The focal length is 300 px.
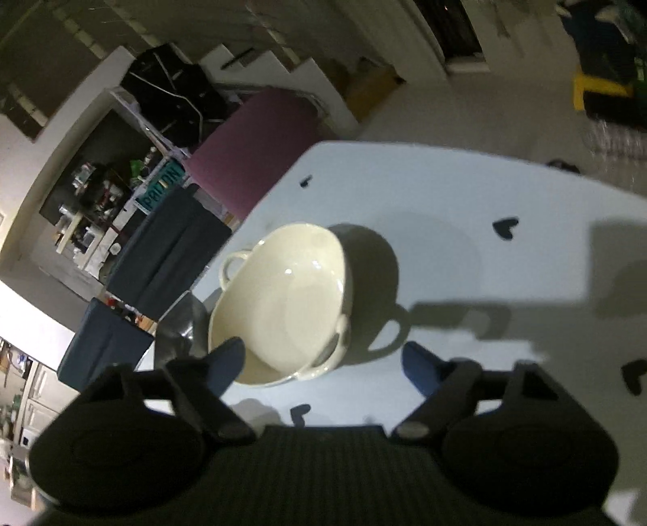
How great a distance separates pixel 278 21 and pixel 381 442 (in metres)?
2.33

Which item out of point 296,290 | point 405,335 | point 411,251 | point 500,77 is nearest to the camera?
point 405,335

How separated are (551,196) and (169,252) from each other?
2.873 feet

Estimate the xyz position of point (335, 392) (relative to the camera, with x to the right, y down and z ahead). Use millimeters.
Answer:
(9, 102, 253)

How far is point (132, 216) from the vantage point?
5.203ft

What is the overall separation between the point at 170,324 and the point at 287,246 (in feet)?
0.82

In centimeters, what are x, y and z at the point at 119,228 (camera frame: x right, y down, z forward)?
(-131.4, -30.7, 157.6)

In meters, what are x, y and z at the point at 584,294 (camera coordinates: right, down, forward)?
(0.199, 0.014, 0.168)

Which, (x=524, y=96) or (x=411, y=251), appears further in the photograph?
(x=524, y=96)

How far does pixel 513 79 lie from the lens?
1.39 metres

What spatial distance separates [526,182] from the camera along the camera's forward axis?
0.25m

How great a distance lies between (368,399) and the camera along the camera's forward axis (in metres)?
0.23

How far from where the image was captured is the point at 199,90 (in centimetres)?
139.9

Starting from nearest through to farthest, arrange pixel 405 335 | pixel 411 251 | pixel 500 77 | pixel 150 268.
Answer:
pixel 405 335, pixel 411 251, pixel 150 268, pixel 500 77

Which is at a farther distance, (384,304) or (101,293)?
(101,293)

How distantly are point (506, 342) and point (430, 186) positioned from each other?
20.0cm

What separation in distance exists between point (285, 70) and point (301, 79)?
13.9 cm

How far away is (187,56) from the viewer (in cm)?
128.9

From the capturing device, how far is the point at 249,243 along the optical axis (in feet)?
1.59

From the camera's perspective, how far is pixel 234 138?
4.968 feet

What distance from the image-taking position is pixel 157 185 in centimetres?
157.4

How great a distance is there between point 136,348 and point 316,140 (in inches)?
63.93

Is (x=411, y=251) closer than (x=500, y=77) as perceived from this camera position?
Yes
